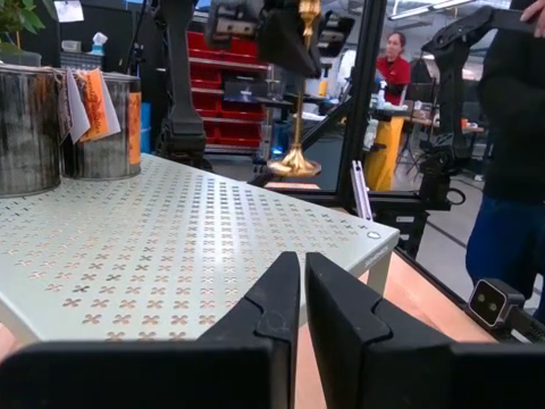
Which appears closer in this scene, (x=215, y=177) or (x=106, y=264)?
(x=106, y=264)

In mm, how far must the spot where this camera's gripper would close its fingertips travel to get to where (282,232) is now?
147

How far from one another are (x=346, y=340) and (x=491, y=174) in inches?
31.21

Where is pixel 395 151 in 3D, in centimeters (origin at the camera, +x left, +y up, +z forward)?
(-112.5, 48.2, 336.6)

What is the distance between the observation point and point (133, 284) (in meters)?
0.173

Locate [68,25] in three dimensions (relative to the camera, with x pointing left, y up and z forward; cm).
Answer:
(281.7, 247.2, 503.2)

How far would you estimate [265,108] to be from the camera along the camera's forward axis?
5063 mm

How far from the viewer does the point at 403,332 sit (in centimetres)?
6.1

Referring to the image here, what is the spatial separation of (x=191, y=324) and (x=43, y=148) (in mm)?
217

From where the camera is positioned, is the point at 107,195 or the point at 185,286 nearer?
the point at 185,286

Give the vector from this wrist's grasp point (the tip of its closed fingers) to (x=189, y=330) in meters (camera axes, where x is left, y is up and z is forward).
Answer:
(0.042, -0.030, 0.035)

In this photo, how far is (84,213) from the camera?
25.4cm

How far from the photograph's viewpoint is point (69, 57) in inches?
201.03

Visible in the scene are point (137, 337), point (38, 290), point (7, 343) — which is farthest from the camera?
point (7, 343)

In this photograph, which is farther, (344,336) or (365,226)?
(365,226)

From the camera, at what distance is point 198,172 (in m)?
0.388

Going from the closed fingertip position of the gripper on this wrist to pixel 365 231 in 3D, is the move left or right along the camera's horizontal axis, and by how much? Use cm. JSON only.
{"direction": "right", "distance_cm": 5.9}

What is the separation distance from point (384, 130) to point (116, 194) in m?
3.286

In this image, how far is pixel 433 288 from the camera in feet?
1.721

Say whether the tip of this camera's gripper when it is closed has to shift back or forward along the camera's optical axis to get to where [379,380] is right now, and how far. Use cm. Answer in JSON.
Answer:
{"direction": "back", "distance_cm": 5.7}

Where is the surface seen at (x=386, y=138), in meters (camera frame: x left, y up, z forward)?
(-1.031, 0.600, 3.330)

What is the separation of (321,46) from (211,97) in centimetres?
480.5

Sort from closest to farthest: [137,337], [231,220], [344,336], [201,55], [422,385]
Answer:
[422,385] < [344,336] < [137,337] < [231,220] < [201,55]

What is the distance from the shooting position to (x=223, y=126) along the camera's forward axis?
5.149 m

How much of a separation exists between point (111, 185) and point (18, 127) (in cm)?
8.1

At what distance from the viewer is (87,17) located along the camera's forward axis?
5005mm

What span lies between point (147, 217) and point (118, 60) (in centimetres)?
565.7
